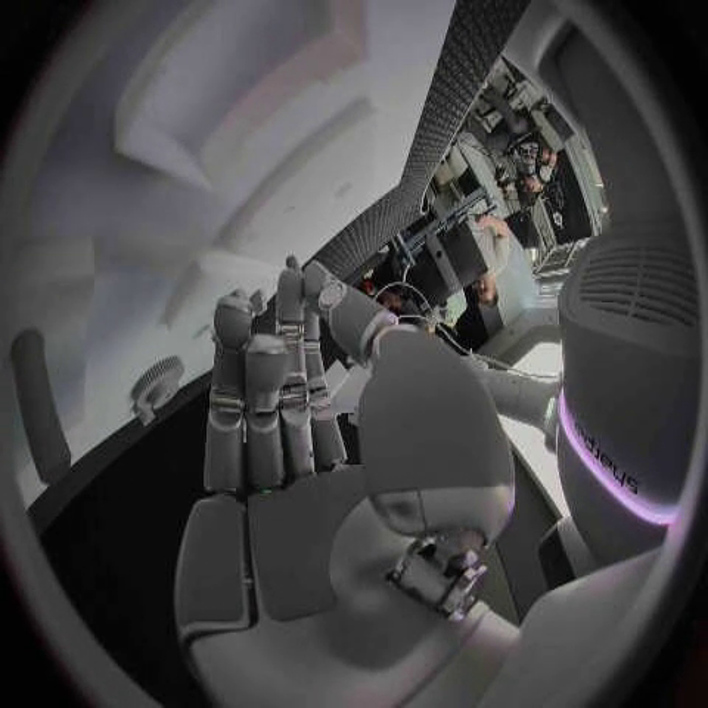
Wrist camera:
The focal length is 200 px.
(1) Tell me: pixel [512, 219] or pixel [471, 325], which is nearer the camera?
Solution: Pixel [512, 219].
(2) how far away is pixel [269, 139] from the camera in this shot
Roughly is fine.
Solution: 6 cm.
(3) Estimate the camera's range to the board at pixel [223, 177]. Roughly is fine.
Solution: 6 cm.
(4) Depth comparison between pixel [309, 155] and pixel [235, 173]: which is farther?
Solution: Pixel [309, 155].
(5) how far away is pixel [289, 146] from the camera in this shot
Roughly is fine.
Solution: 8 cm.
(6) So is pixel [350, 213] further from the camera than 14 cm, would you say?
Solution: Yes.
